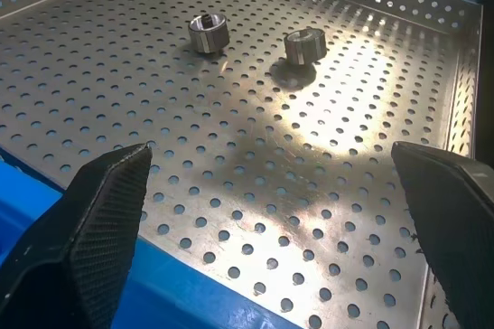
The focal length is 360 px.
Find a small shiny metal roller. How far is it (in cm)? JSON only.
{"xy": [306, 48], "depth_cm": 31.0}
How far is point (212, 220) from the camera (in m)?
0.204
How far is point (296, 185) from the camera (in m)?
0.228
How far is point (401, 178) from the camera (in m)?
0.097
